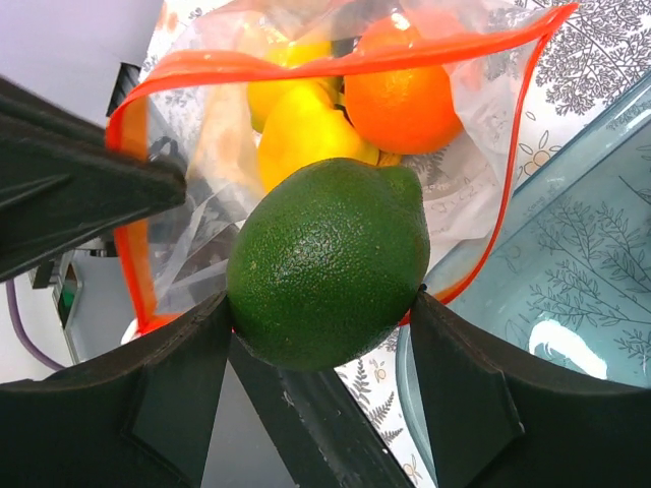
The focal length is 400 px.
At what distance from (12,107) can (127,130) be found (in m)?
0.032

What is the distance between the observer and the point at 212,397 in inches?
4.58

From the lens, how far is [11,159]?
0.398 feet

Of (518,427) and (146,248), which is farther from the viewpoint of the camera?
(146,248)

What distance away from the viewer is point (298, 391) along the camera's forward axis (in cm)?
38.1

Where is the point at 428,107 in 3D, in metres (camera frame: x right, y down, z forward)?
(0.053, -0.072, 0.204)

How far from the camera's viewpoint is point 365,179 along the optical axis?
0.420ft

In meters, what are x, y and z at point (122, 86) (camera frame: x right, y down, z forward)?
(-0.325, -0.258, 0.632)

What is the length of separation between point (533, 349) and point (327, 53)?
0.765ft

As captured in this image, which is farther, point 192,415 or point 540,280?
point 540,280

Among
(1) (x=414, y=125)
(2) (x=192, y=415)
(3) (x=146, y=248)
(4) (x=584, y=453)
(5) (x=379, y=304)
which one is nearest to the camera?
(4) (x=584, y=453)

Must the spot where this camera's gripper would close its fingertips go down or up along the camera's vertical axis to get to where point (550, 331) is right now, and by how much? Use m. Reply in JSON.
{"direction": "down", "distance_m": 0.031}

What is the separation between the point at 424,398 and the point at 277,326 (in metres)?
0.051

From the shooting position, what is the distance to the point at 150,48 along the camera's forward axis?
0.573m

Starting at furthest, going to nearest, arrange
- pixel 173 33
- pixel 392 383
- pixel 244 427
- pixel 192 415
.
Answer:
pixel 173 33 > pixel 244 427 > pixel 392 383 > pixel 192 415

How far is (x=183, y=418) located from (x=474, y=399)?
0.066 m

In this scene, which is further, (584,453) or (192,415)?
(192,415)

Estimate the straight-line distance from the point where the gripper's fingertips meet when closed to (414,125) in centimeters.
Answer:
11.5

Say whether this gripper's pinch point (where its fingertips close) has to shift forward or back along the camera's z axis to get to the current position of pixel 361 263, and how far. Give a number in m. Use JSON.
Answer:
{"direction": "back", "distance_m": 0.030}

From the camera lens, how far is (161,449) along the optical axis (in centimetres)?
8.2

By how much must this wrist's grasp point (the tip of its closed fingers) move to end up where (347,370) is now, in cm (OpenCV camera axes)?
(2.0, 8.5, 19.2)

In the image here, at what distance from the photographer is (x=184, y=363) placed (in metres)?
0.095

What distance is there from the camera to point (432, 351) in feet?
0.375

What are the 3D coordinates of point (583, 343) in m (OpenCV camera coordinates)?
(0.148, 0.054, 0.227)

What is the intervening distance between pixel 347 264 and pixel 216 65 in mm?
69

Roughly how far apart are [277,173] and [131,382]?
0.211 m

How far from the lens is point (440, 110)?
0.205 metres
